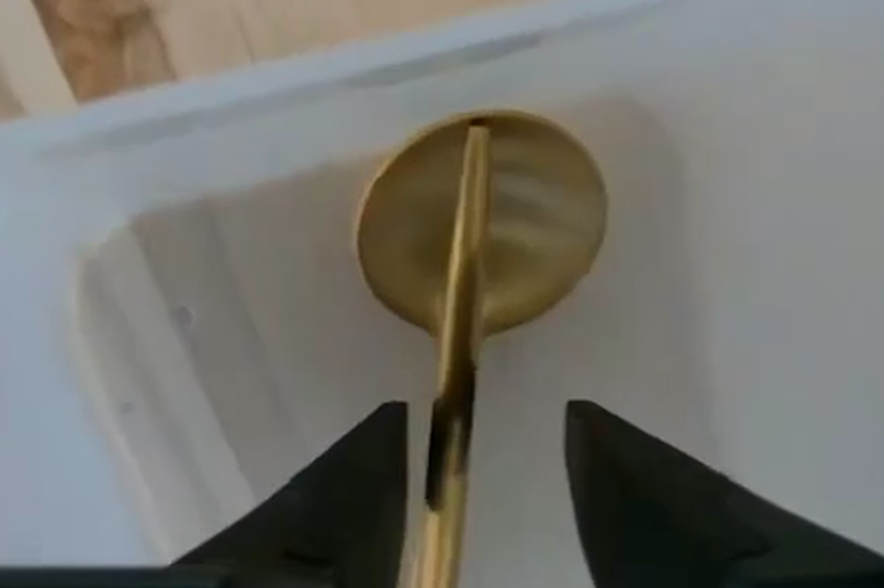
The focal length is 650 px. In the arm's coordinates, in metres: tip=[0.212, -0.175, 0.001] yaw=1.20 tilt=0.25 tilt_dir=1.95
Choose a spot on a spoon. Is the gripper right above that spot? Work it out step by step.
Spoon: pixel (476, 254)
Going straight down, the gripper lands at: (478, 414)
Offset right in the picture ~ 0.000 m
Offset up in the picture ~ 0.029 m
Picture right, in the arm's axes = (cos(yaw), sin(yaw)) = (cos(1.20), sin(1.20)) = (0.362, 0.932)
Picture up, in the arm's axes = (-sin(yaw), cos(yaw)) = (-0.932, 0.362)
Move = offset right * picture right + offset up * picture up = 0.000 * (0.362, 0.932) + 0.029 * (-0.932, 0.362) = (-0.027, 0.010) m
Target = tip + move = (0.212, -0.175) + (-0.027, 0.010) = (0.185, -0.165) m
Distance to move = sqrt((-0.027)**2 + 0.010**2) = 0.029 m
Lined up (within 0.02 m)? 0.029 >= 0.02, so no
